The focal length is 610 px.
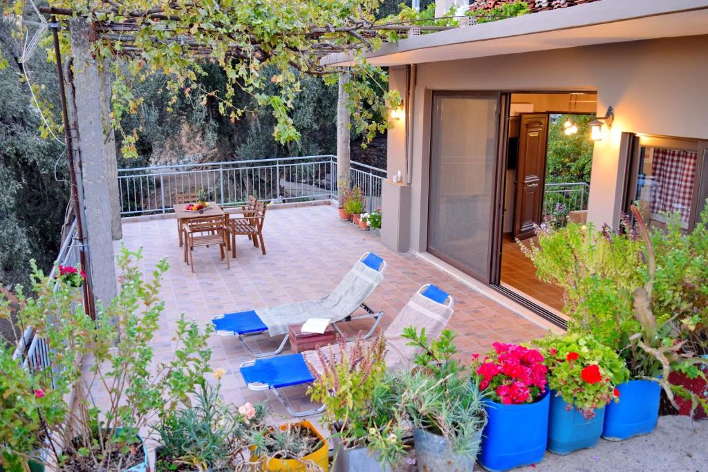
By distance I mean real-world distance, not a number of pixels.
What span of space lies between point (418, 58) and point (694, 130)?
363cm

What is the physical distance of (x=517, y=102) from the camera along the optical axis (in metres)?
9.93

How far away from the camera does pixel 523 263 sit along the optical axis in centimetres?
930

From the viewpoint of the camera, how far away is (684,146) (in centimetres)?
535

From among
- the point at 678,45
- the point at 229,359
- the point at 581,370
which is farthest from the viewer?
the point at 229,359

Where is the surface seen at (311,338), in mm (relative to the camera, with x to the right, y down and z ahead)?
(-409, 985, 5898)

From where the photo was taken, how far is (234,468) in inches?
125

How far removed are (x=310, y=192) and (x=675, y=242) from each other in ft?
51.0

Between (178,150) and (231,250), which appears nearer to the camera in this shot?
(231,250)

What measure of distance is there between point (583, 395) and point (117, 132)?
14288 mm

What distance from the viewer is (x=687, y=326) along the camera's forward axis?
3906mm

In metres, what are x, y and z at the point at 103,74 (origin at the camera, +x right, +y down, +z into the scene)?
(-4.26, -2.75, 10.43)

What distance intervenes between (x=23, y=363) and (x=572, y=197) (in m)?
10.3

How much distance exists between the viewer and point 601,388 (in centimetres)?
338

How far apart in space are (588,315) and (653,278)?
18.4 inches

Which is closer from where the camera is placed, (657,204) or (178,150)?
(657,204)

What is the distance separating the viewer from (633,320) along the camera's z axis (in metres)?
3.85

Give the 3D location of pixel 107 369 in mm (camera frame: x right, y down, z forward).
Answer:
(-2340, 1267, 5820)

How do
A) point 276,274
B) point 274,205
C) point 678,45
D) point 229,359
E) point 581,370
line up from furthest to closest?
point 274,205, point 276,274, point 229,359, point 678,45, point 581,370

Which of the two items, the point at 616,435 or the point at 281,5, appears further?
the point at 281,5

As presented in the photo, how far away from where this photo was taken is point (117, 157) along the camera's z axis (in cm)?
1641

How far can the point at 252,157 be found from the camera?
62.9 feet

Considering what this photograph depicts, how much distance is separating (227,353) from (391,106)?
389 cm
